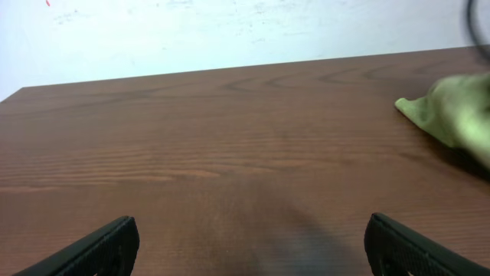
Operator: gripper to the cloth @ (x=449, y=113): go left or go right?
Robot: right
Operator: Is the cloth @ (x=449, y=113) beyond where the jaws end up after a 3.8 in advance along their pointing direction? Return a boolean.
Robot: true
